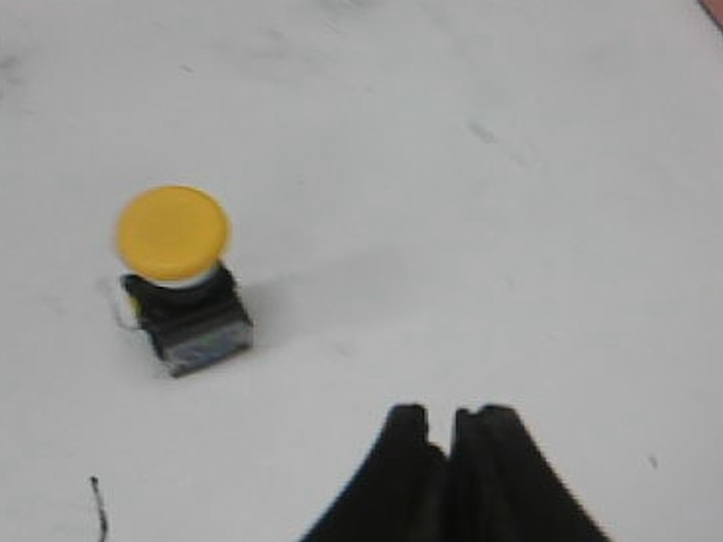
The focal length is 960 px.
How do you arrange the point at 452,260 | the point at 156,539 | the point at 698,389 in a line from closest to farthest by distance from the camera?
the point at 156,539 → the point at 698,389 → the point at 452,260

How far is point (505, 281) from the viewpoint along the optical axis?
41.9 centimetres

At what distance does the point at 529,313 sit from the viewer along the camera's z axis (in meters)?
0.411

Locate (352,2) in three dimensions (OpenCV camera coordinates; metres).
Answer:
(-0.004, -0.141, 0.509)

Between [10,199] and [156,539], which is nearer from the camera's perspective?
[156,539]

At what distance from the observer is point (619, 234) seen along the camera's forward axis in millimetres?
433

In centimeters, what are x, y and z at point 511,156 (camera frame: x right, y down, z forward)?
(7.2, -5.5, 45.8)

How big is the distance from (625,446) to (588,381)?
0.101 ft

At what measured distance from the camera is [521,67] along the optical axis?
0.487 metres

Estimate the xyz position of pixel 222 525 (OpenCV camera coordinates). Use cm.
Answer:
(-5.0, 9.2, 35.9)

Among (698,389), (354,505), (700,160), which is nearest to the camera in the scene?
(354,505)

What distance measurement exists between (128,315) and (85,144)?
0.311ft

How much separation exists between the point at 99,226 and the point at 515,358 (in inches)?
7.39

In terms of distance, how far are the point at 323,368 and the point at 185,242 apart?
3.46 inches

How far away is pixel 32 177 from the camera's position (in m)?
0.444

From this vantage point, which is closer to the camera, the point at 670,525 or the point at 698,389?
the point at 670,525

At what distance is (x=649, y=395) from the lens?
1.280ft

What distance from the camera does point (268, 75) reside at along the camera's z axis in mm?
481

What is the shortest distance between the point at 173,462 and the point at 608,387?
0.174m

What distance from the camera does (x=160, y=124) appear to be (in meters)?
0.462

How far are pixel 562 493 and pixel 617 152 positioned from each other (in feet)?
1.263

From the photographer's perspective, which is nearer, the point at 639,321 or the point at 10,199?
the point at 639,321

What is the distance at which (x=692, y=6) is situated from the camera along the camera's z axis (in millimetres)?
510
